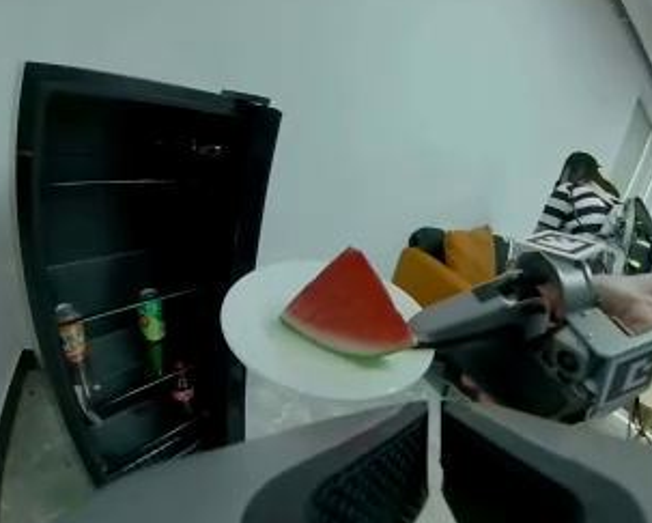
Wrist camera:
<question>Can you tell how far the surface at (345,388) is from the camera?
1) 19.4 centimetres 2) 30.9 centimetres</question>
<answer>1) 19.4 centimetres</answer>
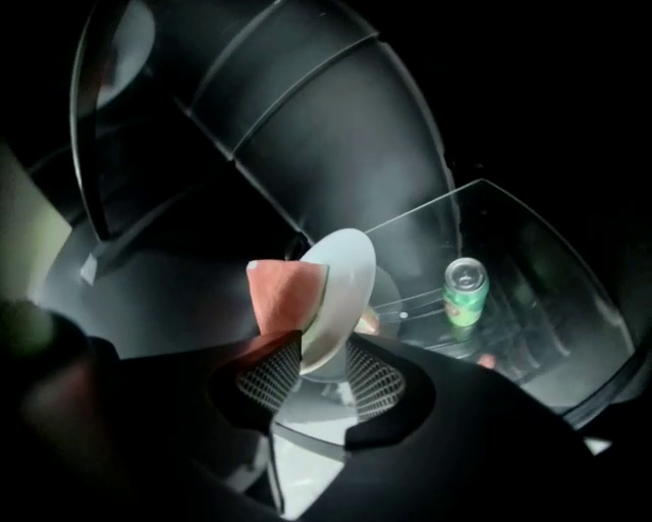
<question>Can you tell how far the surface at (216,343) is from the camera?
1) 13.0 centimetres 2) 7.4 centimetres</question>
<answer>1) 13.0 centimetres</answer>
